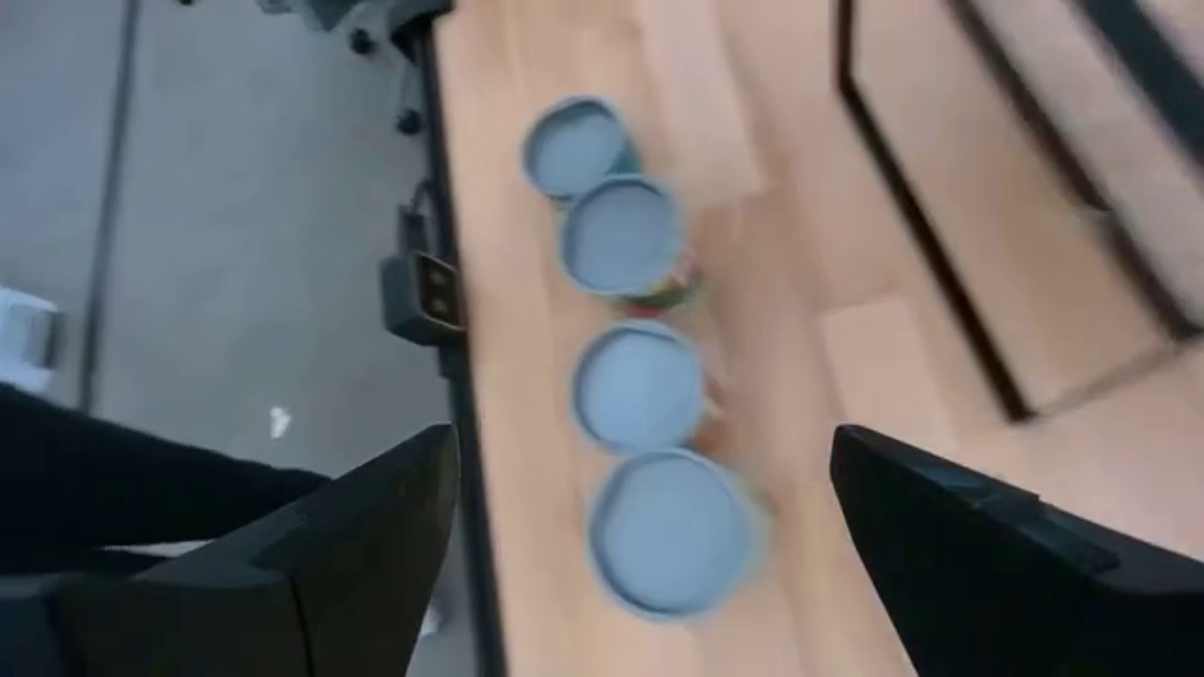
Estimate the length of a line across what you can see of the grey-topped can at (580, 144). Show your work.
Physical span ≈ 6.2 cm
Edges: (526, 168), (622, 126)
Span in the image = √((622 − 526)² + (168 − 126)²) = 105 px
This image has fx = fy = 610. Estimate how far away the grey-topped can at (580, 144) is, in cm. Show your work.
Depth = focal length × physical span ÷ span in the image = 610 × 6.2 ÷ 105 = 36.0 cm
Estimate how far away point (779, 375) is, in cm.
31.0
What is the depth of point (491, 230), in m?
0.399
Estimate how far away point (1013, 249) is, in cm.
28.5
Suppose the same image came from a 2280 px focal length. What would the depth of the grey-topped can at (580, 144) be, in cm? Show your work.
Depth = focal length × physical span ÷ span in the image = 2280 × 6.2 ÷ 105 = 134.6 cm
